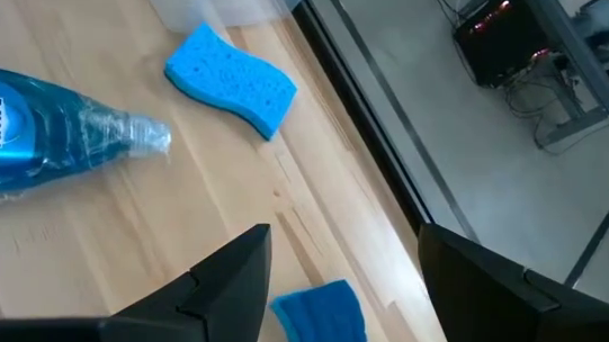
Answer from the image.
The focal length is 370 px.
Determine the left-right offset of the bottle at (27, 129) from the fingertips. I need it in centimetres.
16.9 to the left

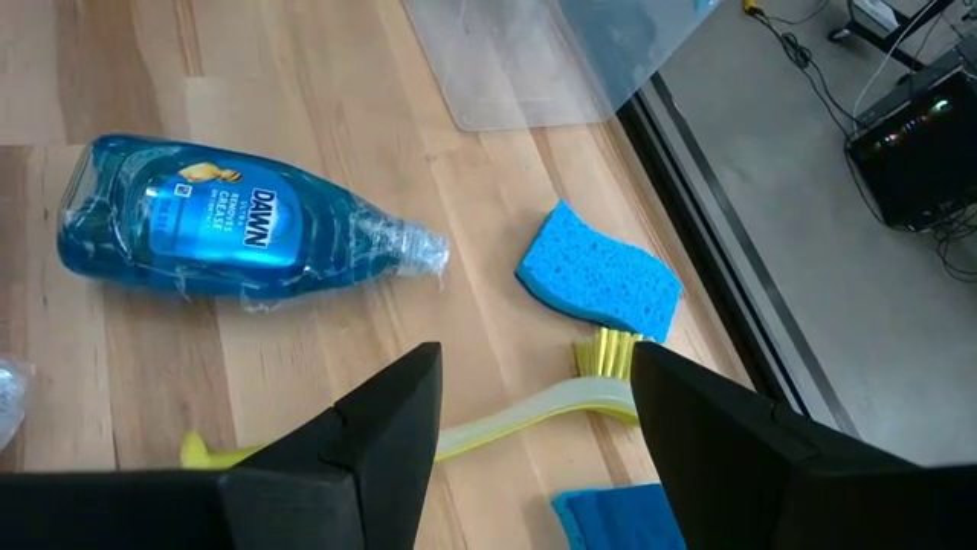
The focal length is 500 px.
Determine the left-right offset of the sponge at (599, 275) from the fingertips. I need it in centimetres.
5.4 to the right

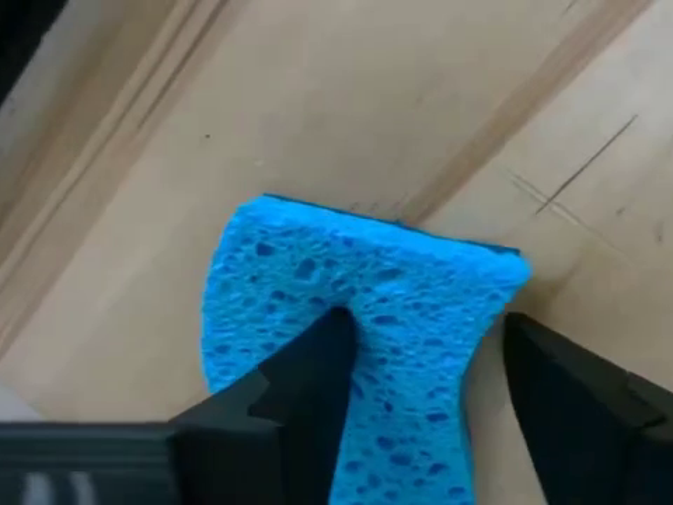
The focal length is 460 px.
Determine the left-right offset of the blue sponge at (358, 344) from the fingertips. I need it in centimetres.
1.8 to the left

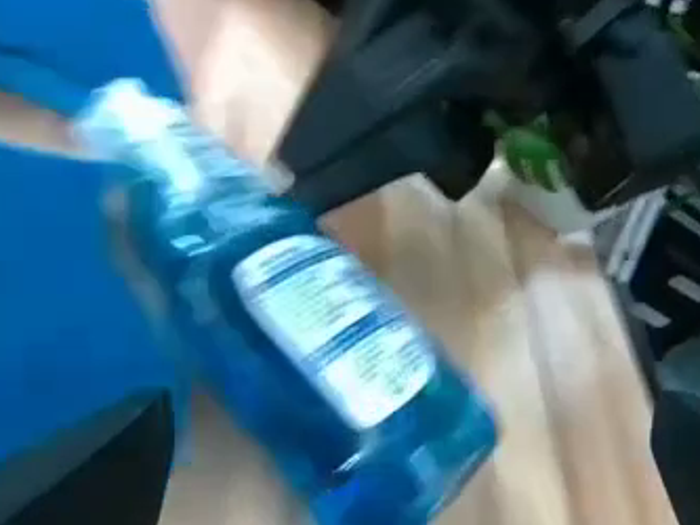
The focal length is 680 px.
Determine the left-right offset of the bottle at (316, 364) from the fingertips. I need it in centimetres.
2.4 to the left

